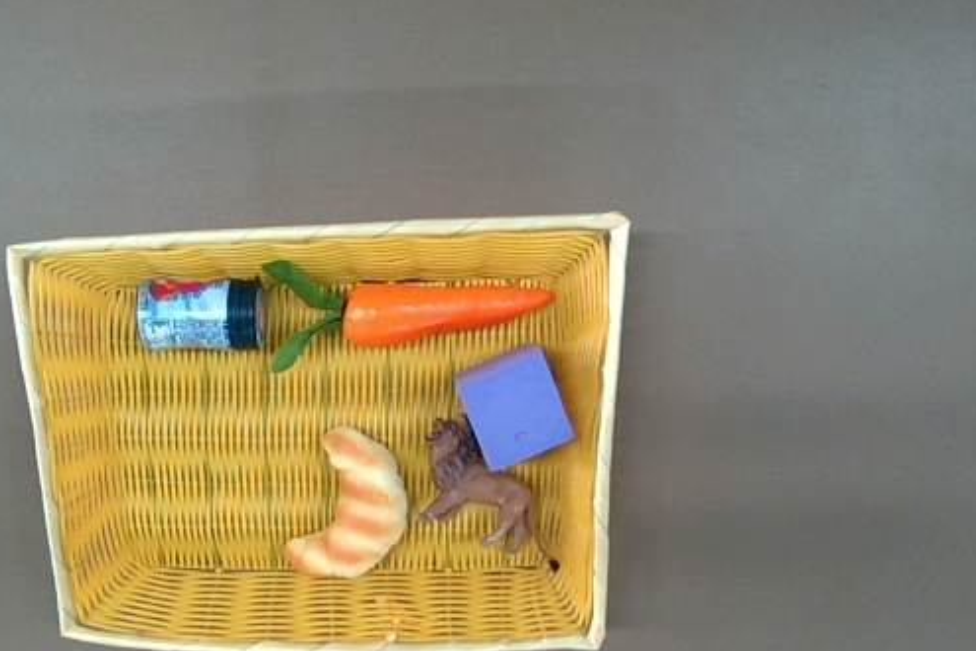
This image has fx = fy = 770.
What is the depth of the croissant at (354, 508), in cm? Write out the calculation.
True size ≈ 10.3 cm
Edge pixels: (331, 575), (377, 443)
Apparent size = √((377 - 331)² + (575 - 443)²) = 140 px
Distance from the camera = focal length · true size / apparent size = 770 · 10.3 / 140 = 56.7 cm
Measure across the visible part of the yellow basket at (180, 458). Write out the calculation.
True size ≈ 38.4 cm
Edge pixels: (39, 452), (612, 431)
Apparent size = √((612 - 39)² + (452 - 431)²) = 573 px
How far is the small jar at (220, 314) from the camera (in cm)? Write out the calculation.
True size ≈ 8.3 cm
Edge pixels: (137, 314), (265, 314)
Apparent size = 265 - 137 = 128 px
Distance from the camera = focal length · true size / apparent size = 770 · 8.3 / 128 = 49.9 cm
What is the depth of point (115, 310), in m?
0.547
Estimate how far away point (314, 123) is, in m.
0.518
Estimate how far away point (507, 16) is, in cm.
49.7
